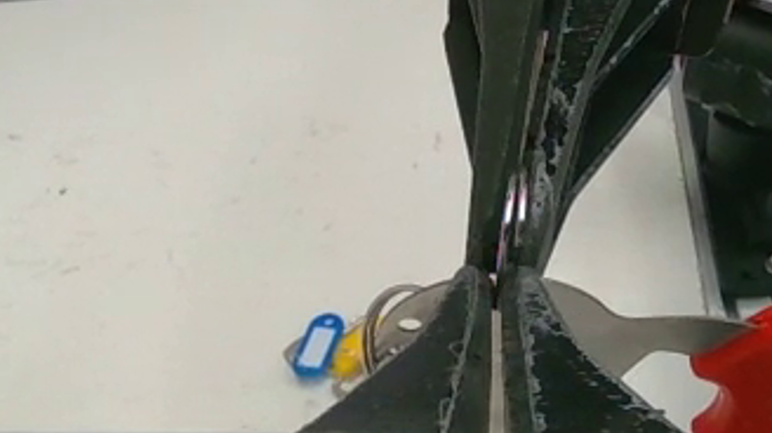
Suppose a grasp at the current spot misses the curved red plastic strip at column 770, row 405. Seen from the camera, which side of the curved red plastic strip at column 770, row 405 did the empty grasp land on, left or right?
Answer: Left.
A shout from the camera bounces off each object. Which of the blue tag at column 325, row 330 or the curved red plastic strip at column 770, row 405 sends its echo back quicker?
Answer: The curved red plastic strip.
Hauling the blue tag at column 325, row 330 over to the curved red plastic strip at column 770, row 405, which side of the blue tag at column 325, row 330 is the leading side, right or left?
Answer: Right.
If the camera may only move in a straight line, which of the blue tag at column 325, row 330 or the curved red plastic strip at column 770, row 405 is the shorter trip to bump?
Answer: The curved red plastic strip.
